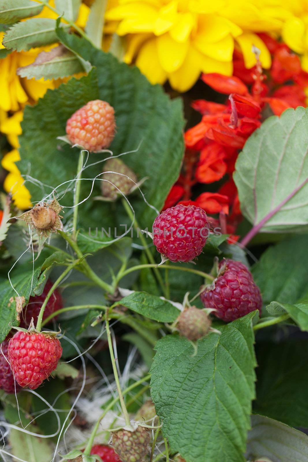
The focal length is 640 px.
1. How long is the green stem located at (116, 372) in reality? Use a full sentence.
At its longest, the green stem located at (116, 372) measures roughly 3.6 centimetres.
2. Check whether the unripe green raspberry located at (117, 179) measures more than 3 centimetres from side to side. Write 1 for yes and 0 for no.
0
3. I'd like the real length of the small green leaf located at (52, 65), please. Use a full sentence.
At its longest, the small green leaf located at (52, 65) measures roughly 2.4 centimetres.
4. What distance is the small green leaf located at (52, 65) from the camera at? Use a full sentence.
Relative to the camera, the small green leaf located at (52, 65) sits at a depth of 23.6 centimetres.
